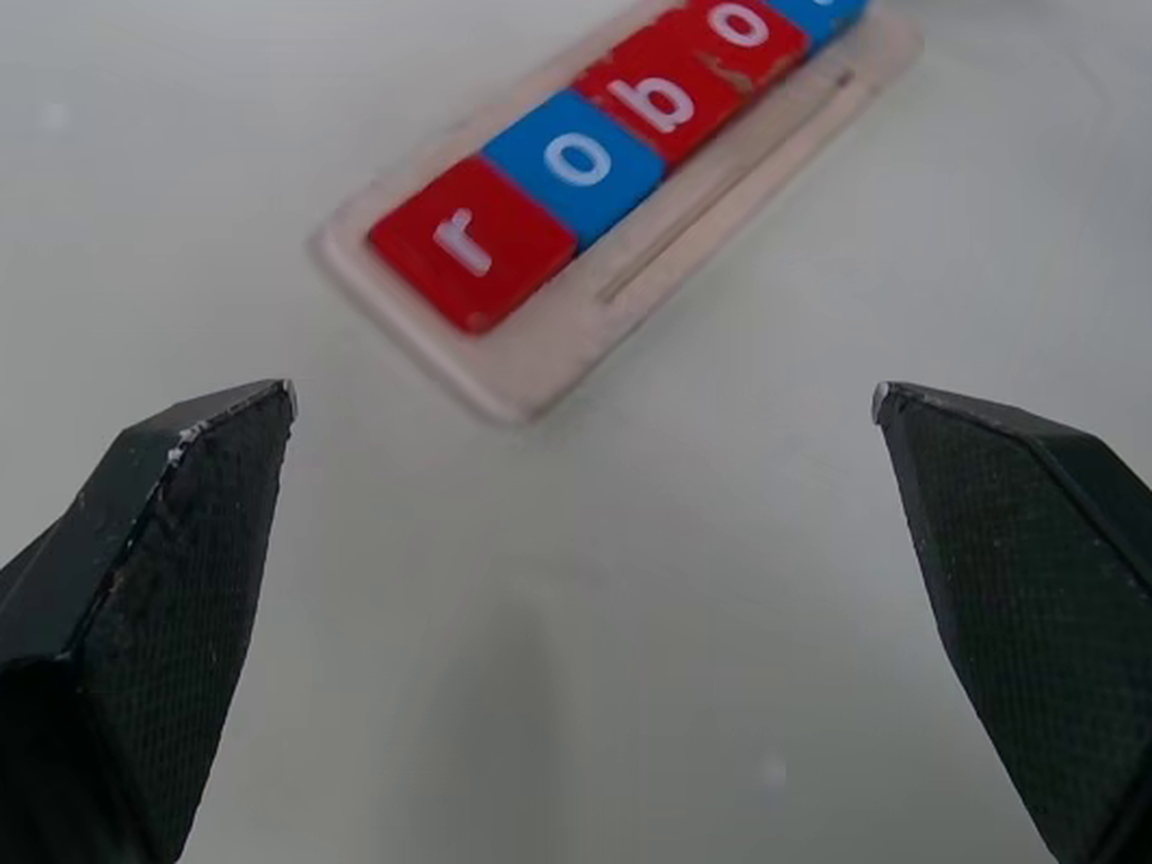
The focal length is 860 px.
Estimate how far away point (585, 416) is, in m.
0.152
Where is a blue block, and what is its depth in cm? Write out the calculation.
Pixel: (583, 167)
Endpoints: (528, 115), (630, 209)
Span in pixels = √((630 - 528)² + (209 - 115)²) = 139 px
True span ≈ 3.1 cm
Distance from the camera = focal length · true span / span in pixels = 860 · 3.1 / 139 = 19.2 cm
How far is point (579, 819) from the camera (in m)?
0.120
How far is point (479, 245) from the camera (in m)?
0.167
